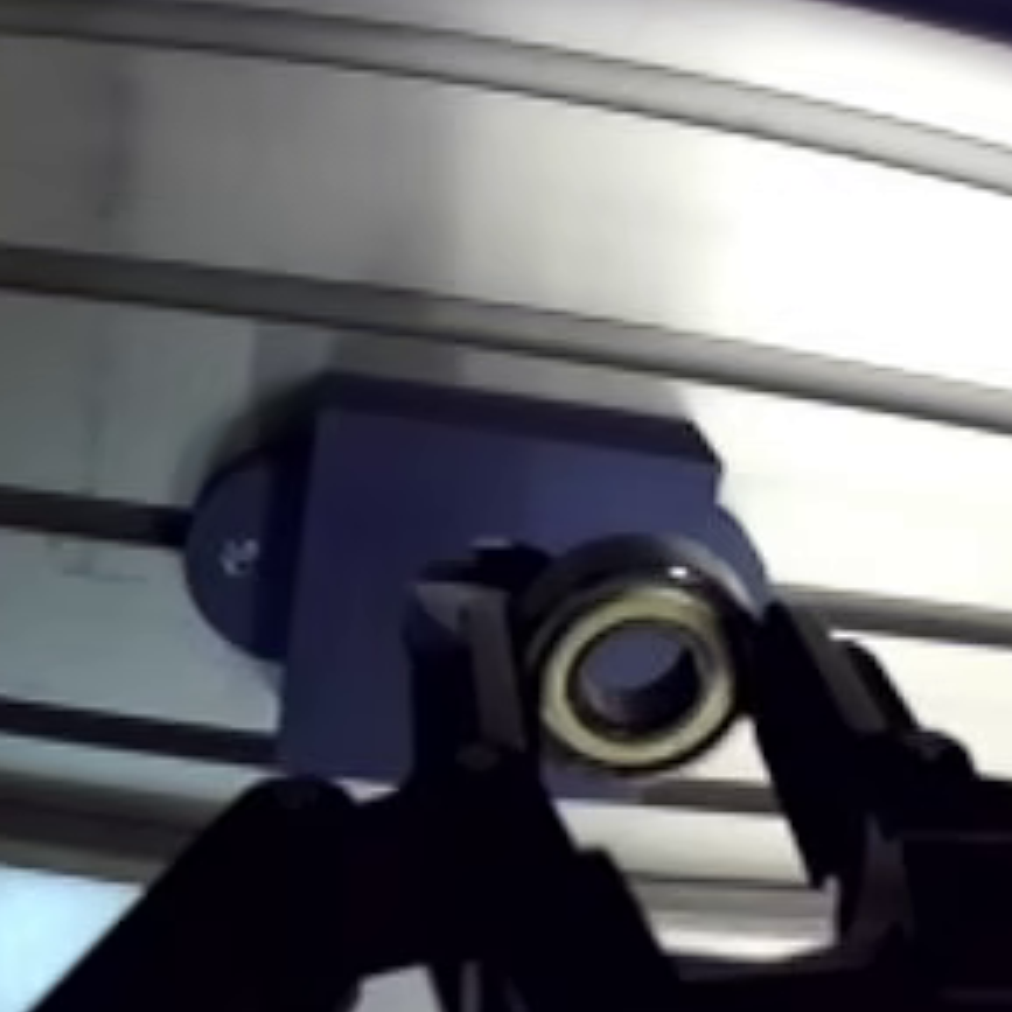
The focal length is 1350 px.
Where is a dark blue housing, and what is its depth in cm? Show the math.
Location: (453, 506)
Endpoints: (233, 641), (670, 419)
Size in pixels = sqrt((670 - 233)**2 + (641 - 419)**2) = 490 px
True size ~ 9.7 cm
Distance = focal length * true size / size in pixels = 1350 * 9.7 / 490 = 26.7 cm
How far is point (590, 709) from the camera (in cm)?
17.9
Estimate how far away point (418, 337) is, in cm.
25.6
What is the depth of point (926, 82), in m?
0.237
